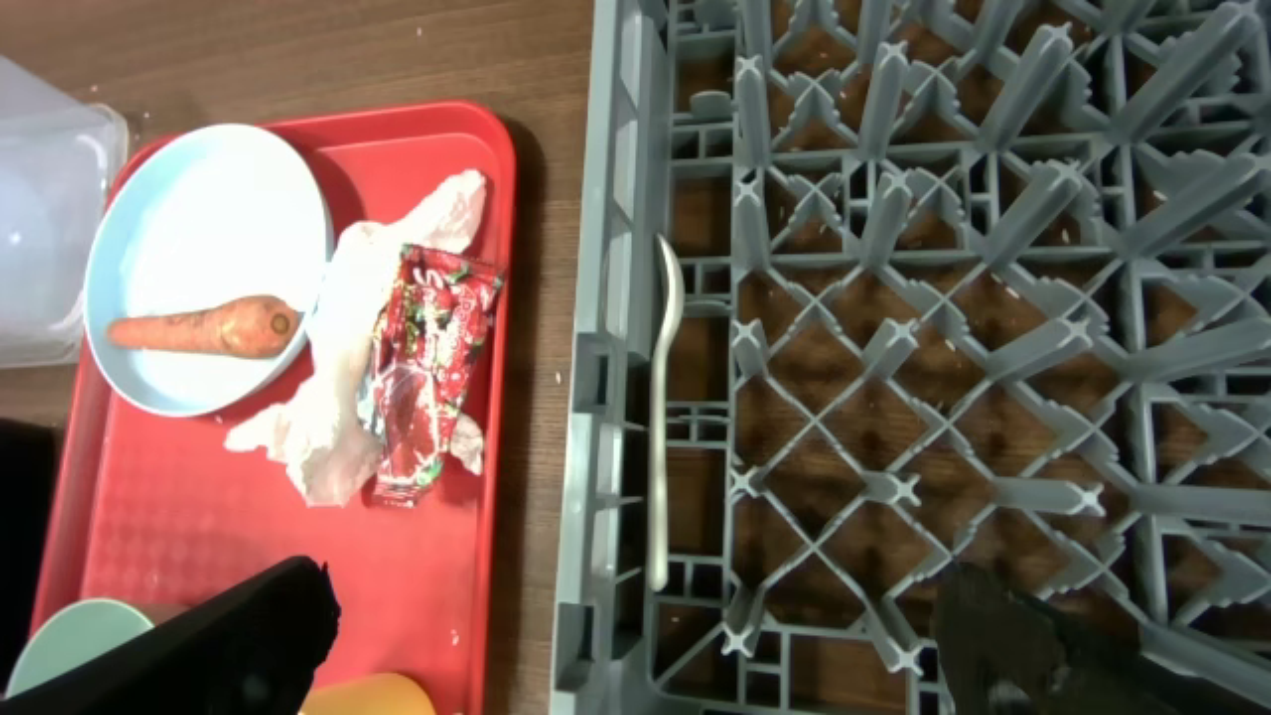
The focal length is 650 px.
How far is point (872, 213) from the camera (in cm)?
27.2
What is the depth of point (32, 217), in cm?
40.0
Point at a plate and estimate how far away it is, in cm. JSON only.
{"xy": [213, 231], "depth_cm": 41.4}
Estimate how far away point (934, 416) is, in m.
0.278
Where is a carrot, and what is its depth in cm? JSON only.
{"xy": [245, 328], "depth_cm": 34.9}
